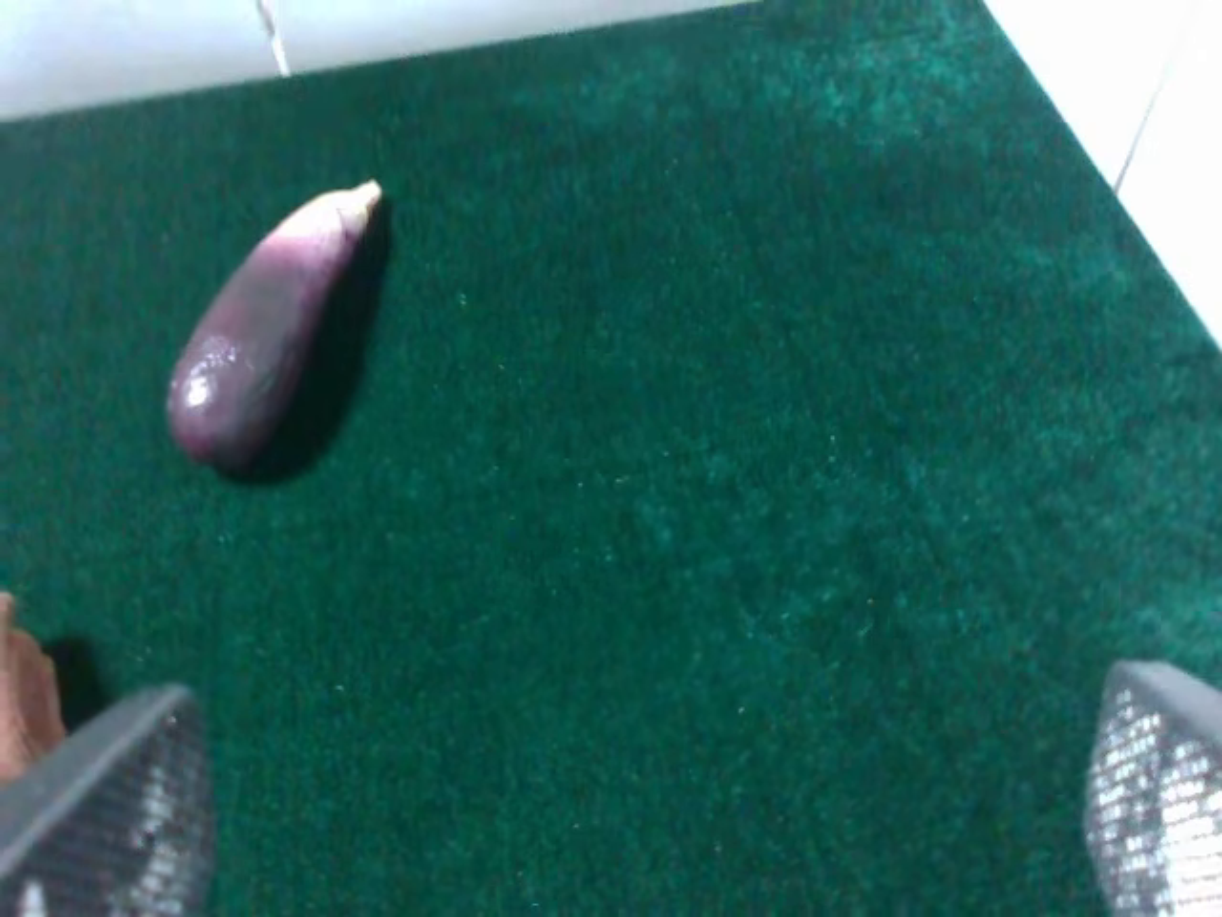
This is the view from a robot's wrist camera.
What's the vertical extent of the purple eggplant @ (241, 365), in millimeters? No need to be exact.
43 mm
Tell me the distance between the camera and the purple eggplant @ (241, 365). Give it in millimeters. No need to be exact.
457 mm
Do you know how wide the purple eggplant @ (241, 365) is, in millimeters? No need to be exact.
40 mm
